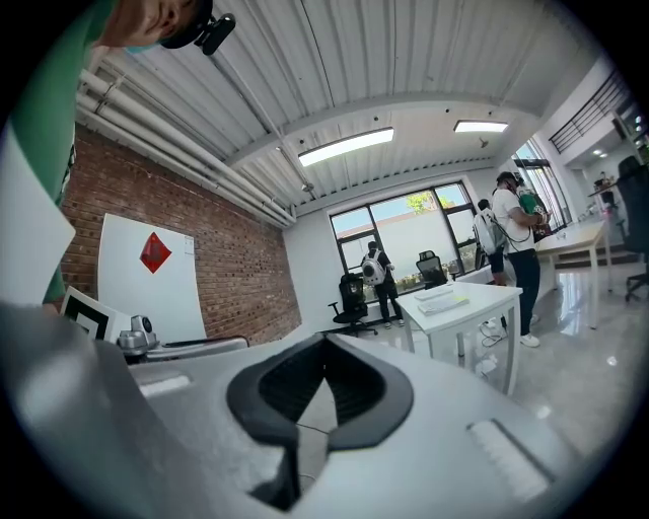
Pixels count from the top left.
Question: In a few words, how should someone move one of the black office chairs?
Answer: Hold the backrest and roll it gently.

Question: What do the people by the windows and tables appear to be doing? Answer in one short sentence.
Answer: They are standing in the room wearing backpack-like gear, perhaps getting ready to record or run a robot demonstration.

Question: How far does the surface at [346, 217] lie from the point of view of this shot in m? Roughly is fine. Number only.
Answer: 3.4

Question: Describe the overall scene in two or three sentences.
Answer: A fisheye view shows a bright indoor workspace with a corrugated white ceiling, long lights, pipes and a glossy floor. White tables and black office chairs stand near large dark-framed windows, and several people are in the room. A black gripper-like part and pale surfaces fill the foreground.

